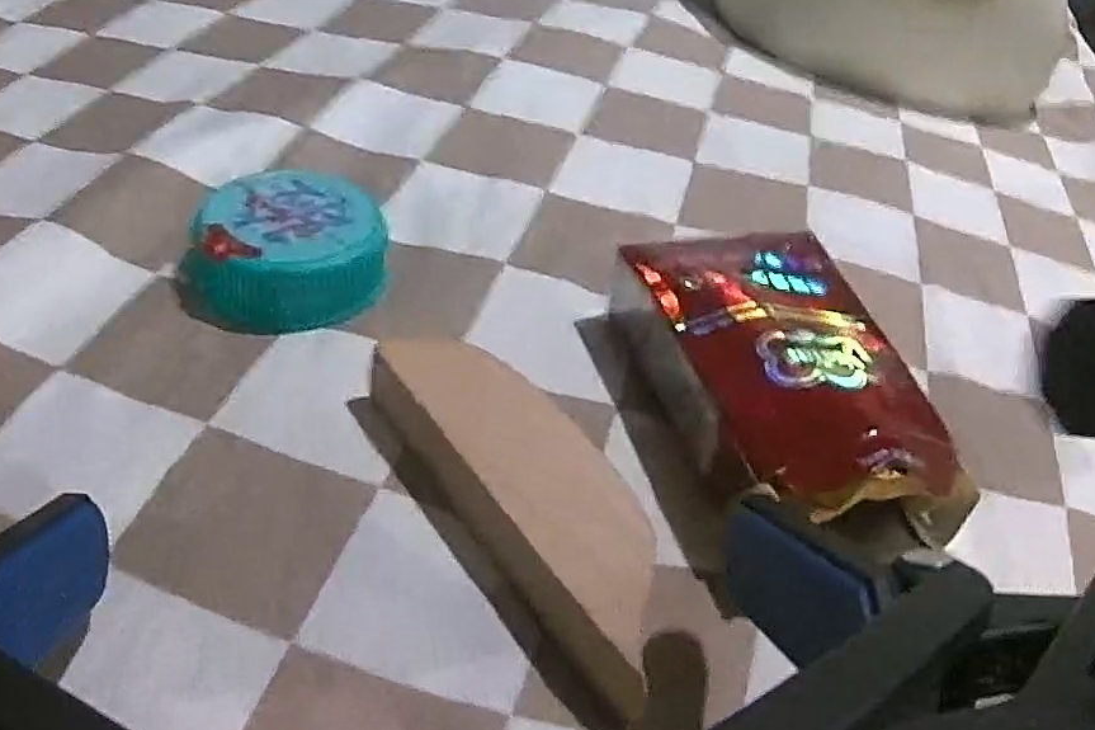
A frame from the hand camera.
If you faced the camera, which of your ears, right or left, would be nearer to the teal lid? right
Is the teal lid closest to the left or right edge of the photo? left
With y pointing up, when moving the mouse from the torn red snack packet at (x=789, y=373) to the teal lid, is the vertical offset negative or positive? positive
